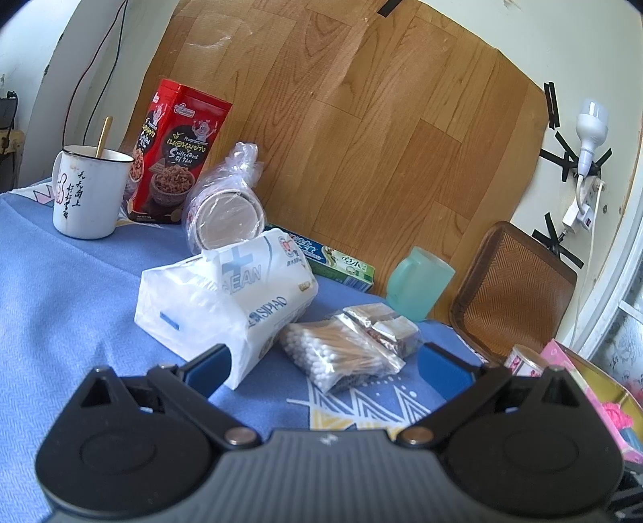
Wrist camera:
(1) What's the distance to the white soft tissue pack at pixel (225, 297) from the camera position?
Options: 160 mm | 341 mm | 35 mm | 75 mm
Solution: 160 mm
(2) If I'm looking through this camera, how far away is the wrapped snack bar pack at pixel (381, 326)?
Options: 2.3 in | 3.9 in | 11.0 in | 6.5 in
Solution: 11.0 in
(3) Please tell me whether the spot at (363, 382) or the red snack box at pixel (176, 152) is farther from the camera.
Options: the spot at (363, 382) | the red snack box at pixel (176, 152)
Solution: the red snack box at pixel (176, 152)
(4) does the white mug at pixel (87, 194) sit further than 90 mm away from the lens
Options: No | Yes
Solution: Yes
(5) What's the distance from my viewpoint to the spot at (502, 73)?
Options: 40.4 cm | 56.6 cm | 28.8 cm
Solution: 40.4 cm
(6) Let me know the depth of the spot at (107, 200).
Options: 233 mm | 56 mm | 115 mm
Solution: 233 mm
